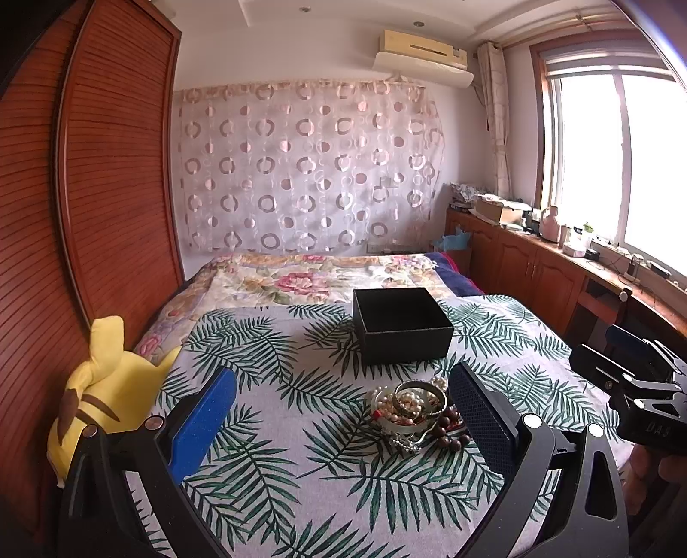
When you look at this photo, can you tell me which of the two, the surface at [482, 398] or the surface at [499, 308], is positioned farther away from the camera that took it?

The surface at [499, 308].

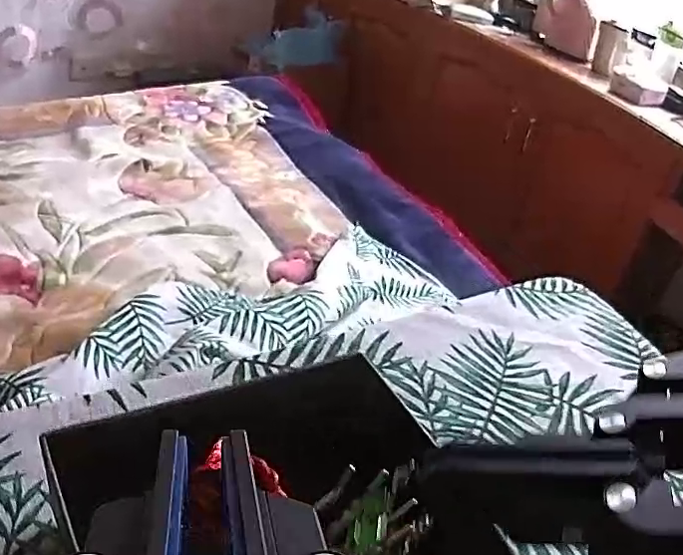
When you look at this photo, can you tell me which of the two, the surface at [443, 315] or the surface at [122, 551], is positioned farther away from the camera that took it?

The surface at [443, 315].

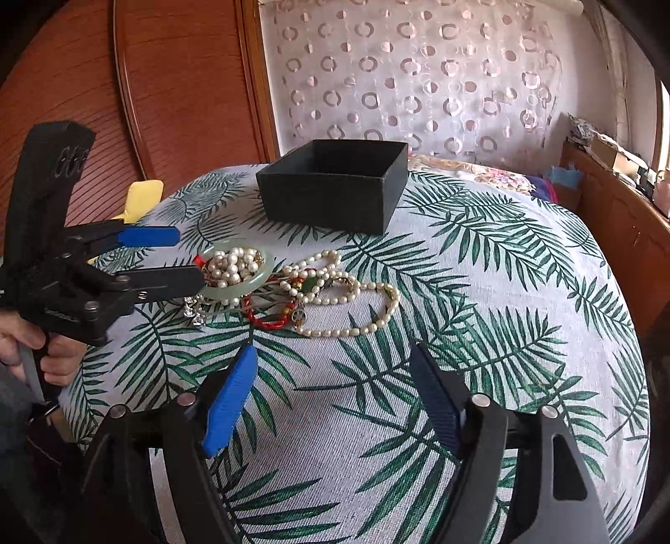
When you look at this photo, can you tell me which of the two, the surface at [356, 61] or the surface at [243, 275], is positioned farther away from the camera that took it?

The surface at [356, 61].

